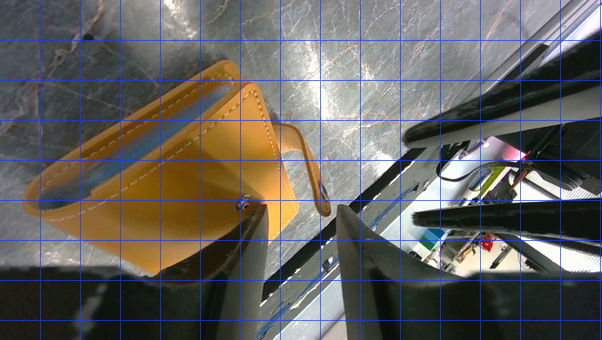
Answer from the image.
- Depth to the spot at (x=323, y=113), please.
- 16.8 centimeters
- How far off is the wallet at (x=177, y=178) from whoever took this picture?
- 9.6 centimeters
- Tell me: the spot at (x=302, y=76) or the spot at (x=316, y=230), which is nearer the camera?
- The spot at (x=302, y=76)
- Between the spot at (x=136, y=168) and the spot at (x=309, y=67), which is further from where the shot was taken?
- The spot at (x=309, y=67)
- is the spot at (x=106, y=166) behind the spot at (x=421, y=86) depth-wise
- Nope
